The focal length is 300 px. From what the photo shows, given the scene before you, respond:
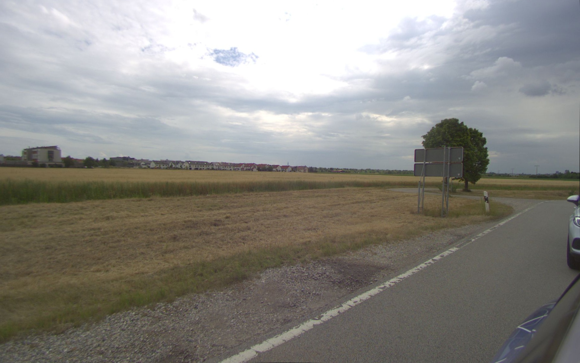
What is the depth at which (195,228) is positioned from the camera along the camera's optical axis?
855cm

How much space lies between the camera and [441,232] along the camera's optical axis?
8.10 m

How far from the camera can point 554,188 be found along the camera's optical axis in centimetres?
5076

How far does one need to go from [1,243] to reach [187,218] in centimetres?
450

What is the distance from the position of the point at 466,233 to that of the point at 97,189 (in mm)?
16432

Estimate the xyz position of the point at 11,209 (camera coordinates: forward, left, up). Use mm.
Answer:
(10450, 9556, -1052)

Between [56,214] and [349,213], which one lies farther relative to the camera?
[349,213]

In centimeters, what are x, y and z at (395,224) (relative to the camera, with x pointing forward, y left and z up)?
(977, -356, -146)

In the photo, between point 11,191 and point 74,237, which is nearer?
point 74,237

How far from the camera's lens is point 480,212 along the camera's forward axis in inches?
491

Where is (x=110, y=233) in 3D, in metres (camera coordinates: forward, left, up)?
(7.64, 4.48, -1.35)

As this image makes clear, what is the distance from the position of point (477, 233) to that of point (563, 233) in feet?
7.95

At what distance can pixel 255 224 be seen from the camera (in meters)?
9.20

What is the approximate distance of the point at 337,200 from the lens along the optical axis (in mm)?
18146

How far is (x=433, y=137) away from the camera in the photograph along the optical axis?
112 ft

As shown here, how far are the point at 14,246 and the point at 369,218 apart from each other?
10101 mm

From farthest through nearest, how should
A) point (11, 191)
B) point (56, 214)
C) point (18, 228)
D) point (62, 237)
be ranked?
point (11, 191), point (56, 214), point (18, 228), point (62, 237)

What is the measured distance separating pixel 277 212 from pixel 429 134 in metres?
29.6

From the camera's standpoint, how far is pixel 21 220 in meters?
8.88

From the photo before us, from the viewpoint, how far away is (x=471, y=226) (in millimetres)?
9304

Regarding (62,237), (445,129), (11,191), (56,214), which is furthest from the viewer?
(445,129)

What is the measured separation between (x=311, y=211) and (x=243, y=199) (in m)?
5.36

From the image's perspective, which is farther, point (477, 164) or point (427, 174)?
point (477, 164)
